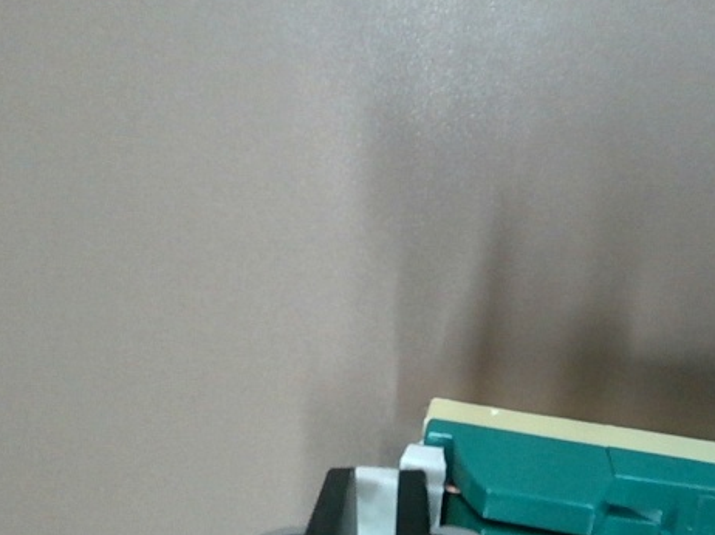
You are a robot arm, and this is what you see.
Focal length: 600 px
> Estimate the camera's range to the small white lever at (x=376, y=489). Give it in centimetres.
14.9 cm
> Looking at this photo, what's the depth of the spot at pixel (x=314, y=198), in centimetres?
18.2 cm
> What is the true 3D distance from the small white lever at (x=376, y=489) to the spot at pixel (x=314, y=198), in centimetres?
8.5 cm
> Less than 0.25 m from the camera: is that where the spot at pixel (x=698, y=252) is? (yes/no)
yes
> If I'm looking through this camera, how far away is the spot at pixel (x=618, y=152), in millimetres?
157 mm
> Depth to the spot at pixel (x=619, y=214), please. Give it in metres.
0.160 m
